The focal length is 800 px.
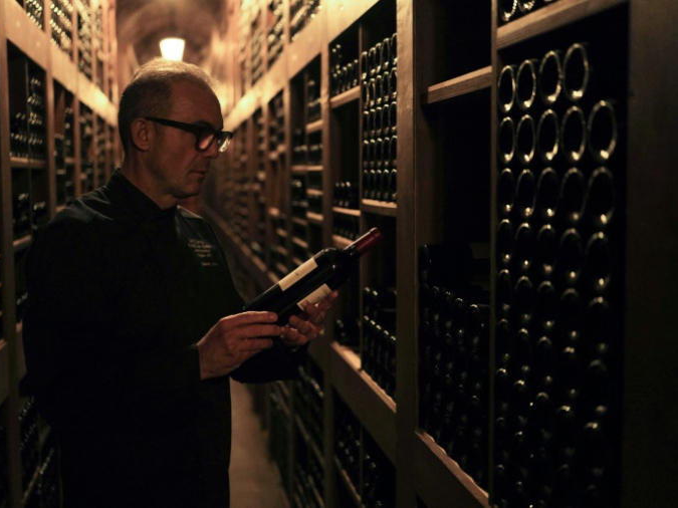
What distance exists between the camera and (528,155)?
1.73 m

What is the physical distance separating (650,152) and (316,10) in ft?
11.3

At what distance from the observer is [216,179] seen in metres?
16.9

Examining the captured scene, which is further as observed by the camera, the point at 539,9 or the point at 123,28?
the point at 123,28

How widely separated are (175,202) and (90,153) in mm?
6770

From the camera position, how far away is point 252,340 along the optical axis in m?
2.06

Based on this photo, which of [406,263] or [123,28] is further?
[123,28]

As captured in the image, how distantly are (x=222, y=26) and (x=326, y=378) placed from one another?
10.9 meters

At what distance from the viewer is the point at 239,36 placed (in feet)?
33.7

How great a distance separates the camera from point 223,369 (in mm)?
2133

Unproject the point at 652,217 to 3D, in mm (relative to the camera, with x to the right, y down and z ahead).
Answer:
(491, -57, 1251)

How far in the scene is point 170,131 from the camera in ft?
7.65

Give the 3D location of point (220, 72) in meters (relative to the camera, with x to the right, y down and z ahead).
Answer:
(-2.36, -3.62, 15.93)

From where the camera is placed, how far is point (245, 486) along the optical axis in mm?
5965

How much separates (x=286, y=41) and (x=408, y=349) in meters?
3.39

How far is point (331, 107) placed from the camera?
3967mm

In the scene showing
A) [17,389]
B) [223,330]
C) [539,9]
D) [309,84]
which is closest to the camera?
[539,9]

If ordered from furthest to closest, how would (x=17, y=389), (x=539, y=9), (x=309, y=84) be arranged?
(x=309, y=84) → (x=17, y=389) → (x=539, y=9)

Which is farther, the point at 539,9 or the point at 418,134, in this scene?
the point at 418,134

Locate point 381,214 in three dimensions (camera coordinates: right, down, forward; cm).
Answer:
(16, -15, 307)

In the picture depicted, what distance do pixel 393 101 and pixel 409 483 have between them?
133 centimetres

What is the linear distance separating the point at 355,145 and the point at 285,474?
2.86 m

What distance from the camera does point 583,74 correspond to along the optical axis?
60.9 inches
